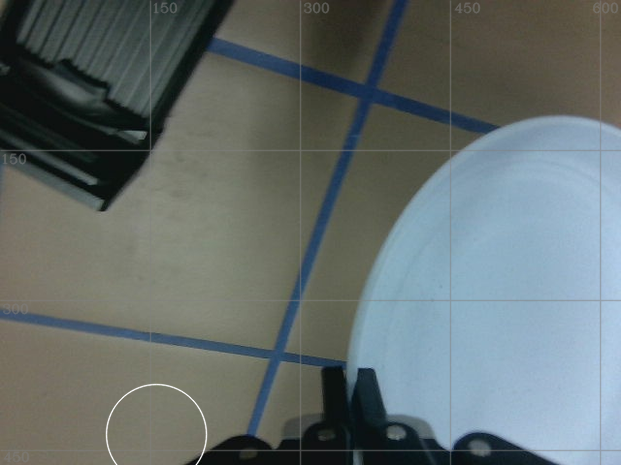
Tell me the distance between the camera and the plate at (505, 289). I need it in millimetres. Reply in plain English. Around 197 mm.
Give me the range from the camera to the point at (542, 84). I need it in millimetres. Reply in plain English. 364 mm from the camera.
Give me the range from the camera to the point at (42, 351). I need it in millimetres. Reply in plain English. It's about 364 mm away.
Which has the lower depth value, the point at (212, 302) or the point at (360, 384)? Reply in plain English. The nearer one is the point at (360, 384).
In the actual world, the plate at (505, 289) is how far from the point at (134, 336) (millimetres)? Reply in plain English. 299 mm or so.
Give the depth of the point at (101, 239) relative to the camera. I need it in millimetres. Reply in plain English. Approximately 342 mm.
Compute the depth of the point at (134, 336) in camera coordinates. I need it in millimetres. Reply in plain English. Roughly 375 mm.
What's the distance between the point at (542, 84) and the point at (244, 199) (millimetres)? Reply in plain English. It comes to 258 mm.
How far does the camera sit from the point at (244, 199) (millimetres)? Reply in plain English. 351 mm.
